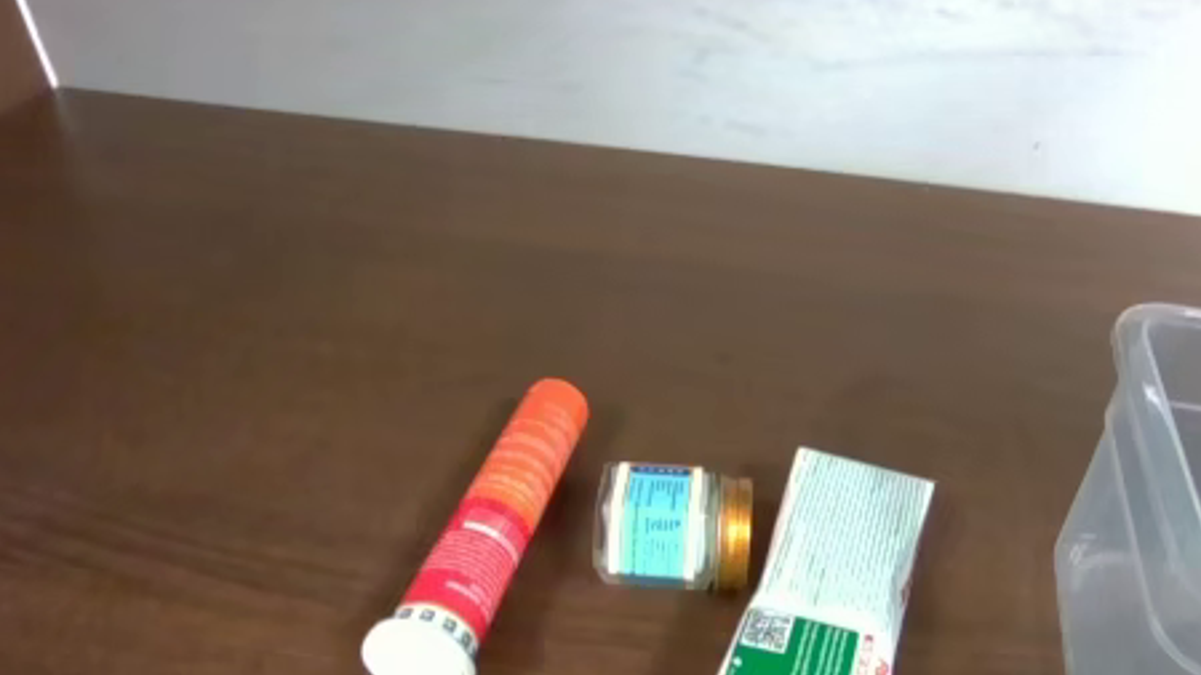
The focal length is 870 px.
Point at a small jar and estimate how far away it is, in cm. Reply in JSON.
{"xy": [668, 505], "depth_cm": 28.4}
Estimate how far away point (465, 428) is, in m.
0.368
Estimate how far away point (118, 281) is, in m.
0.440
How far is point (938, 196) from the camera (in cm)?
57.3
